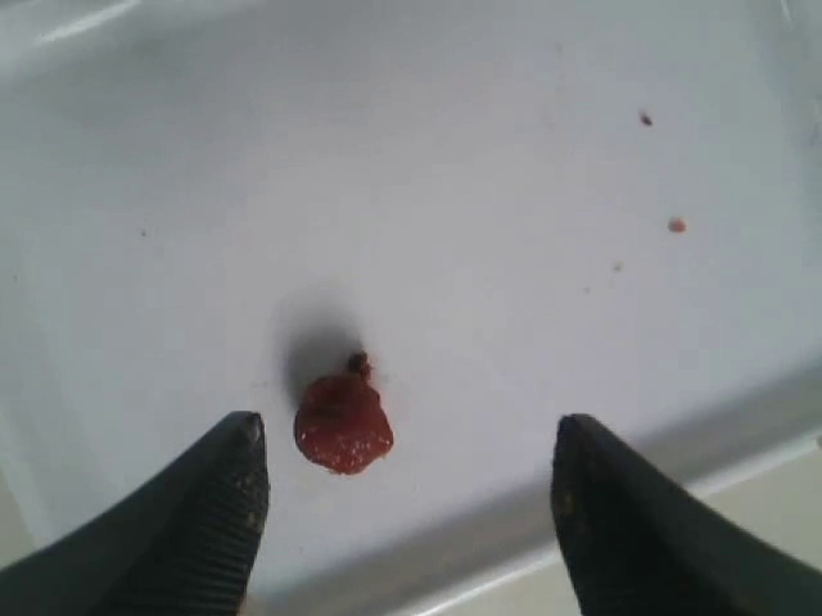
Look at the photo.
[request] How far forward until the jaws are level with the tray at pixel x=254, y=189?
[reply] 7.5 cm
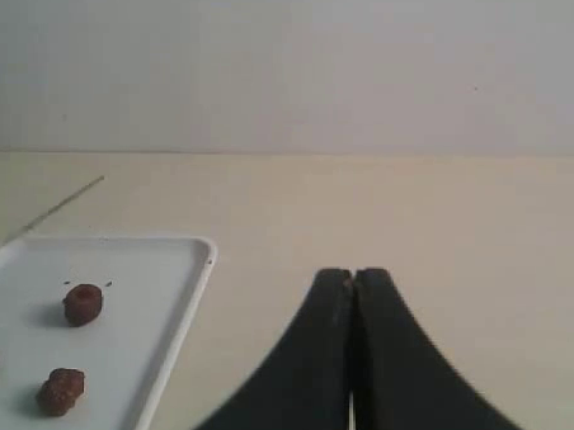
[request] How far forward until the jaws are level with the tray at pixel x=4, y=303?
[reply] 29.1 cm
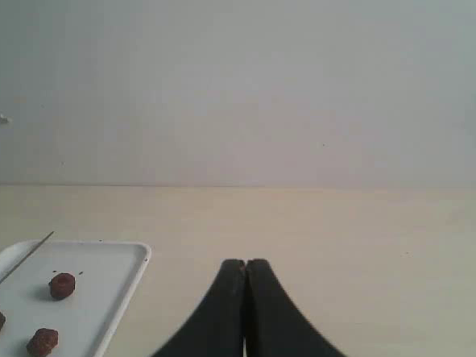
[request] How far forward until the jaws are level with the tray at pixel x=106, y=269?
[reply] 31.4 cm
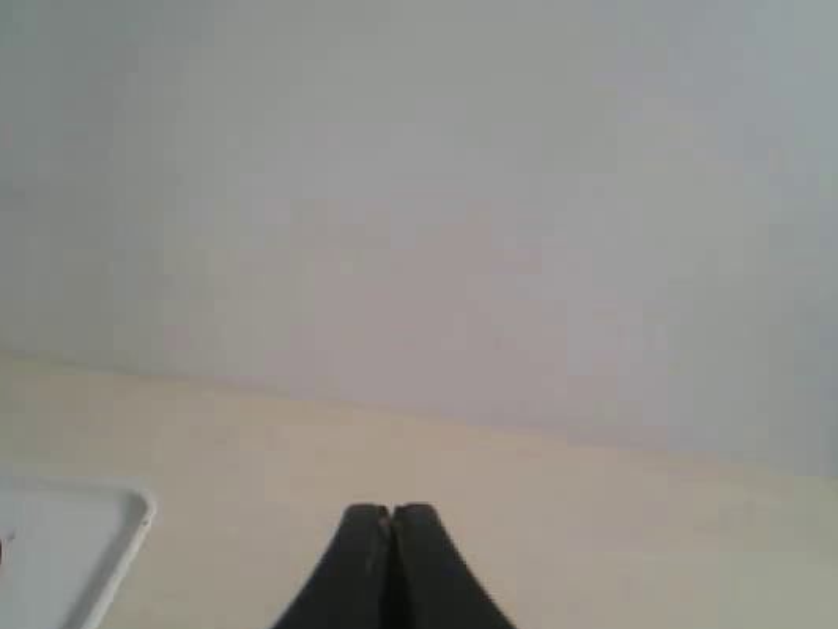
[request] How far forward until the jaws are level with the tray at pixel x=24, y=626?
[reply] 22.1 cm
